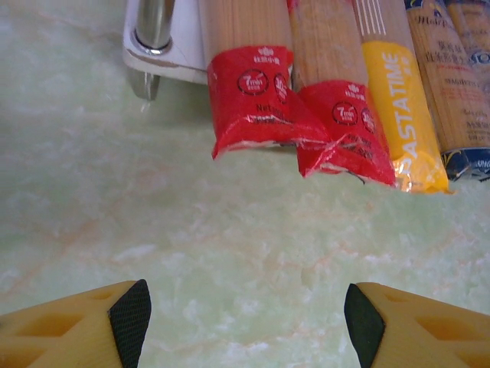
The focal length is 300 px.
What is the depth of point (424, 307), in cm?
6.9
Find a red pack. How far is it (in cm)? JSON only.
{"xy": [257, 113], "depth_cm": 19.0}
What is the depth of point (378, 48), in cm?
29.6
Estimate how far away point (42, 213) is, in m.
0.22
